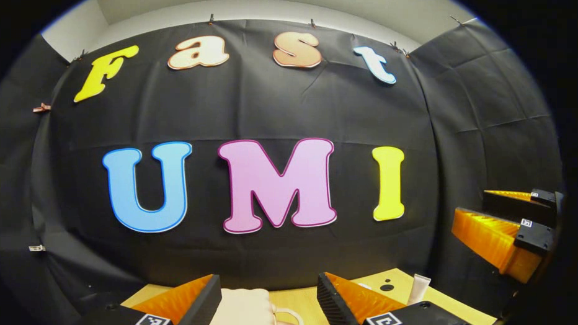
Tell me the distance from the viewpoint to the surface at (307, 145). Looks like 62.4 cm.
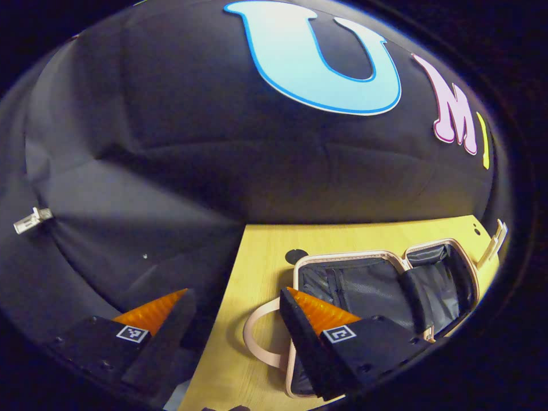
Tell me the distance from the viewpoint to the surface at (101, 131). Looks like 22.0 cm.
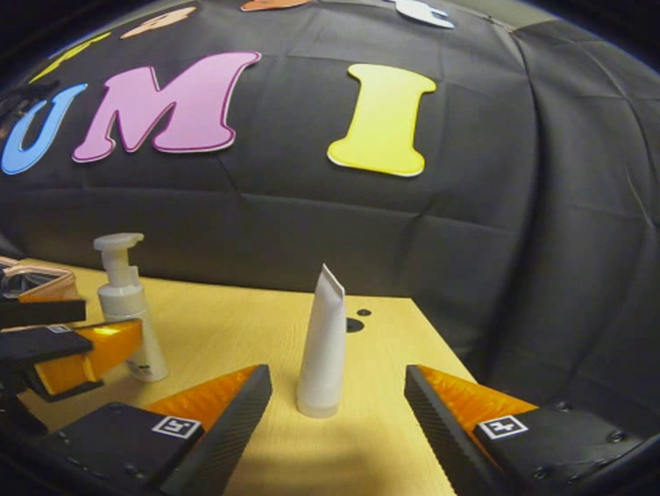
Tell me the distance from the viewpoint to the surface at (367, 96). Looks like 39.6 cm.
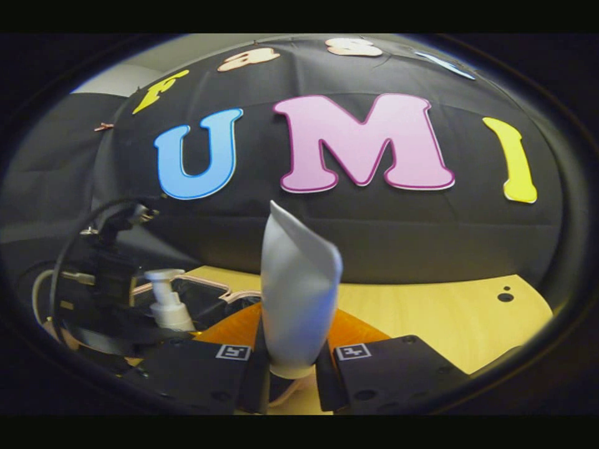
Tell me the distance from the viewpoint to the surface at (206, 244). Looks like 53.9 cm.
